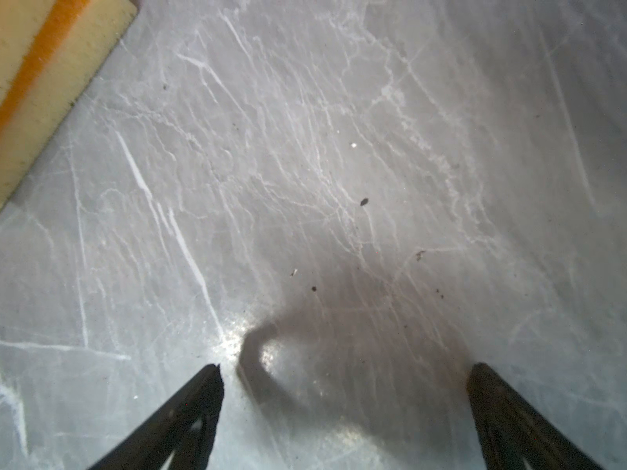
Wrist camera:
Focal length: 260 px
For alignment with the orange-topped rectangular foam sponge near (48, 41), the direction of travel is left.
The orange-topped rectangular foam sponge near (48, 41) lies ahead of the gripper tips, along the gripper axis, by 0.055 meters.
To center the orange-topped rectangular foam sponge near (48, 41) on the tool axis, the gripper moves 0.109 meters left and 0.101 meters up.
